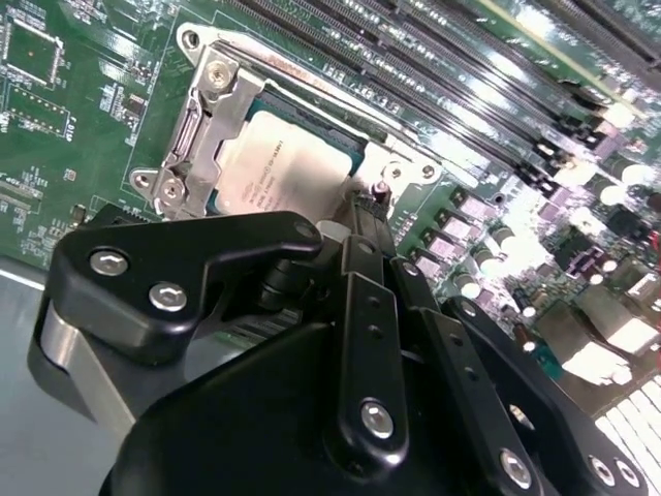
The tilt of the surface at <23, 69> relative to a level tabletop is 1 degree.
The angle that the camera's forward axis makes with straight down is 32 degrees.
